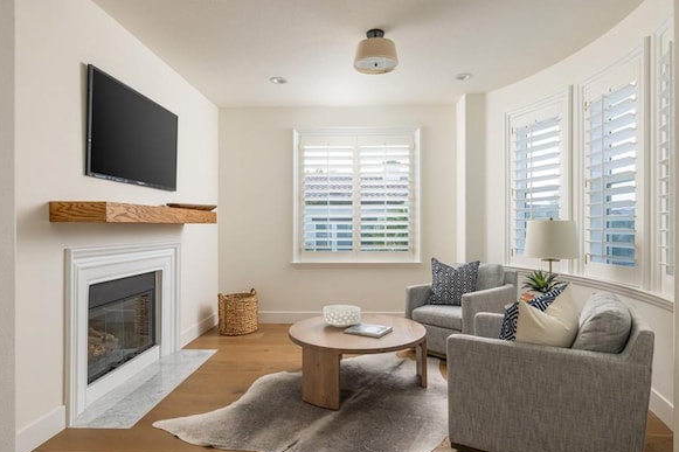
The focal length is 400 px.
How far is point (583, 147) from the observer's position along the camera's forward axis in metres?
3.36

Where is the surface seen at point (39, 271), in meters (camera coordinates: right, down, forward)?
(-1.67, 0.25, 2.25)

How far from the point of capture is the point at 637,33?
2736 millimetres

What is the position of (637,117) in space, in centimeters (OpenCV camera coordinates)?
(208, -76, 275)

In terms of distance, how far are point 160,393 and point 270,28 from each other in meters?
2.79

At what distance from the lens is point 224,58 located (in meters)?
3.53

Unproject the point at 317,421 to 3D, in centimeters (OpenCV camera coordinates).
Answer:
(-14, 121, 246)

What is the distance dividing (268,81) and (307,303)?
2.61m

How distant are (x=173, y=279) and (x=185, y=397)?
129 cm

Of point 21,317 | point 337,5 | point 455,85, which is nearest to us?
point 21,317

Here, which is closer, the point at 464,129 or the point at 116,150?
the point at 116,150

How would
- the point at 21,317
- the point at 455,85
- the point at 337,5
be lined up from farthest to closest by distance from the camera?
the point at 455,85 → the point at 337,5 → the point at 21,317

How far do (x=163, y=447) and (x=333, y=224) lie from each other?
3.17 metres

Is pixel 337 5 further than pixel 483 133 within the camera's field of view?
No

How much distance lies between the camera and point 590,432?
5.81 ft

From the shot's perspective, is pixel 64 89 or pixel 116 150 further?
pixel 116 150

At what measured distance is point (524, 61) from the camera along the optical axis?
358cm

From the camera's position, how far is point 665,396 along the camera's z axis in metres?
2.43

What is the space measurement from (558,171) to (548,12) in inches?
57.4

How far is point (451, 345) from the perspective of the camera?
2096mm

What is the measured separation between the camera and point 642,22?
268 centimetres

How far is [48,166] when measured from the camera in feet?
7.63

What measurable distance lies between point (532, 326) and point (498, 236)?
252cm
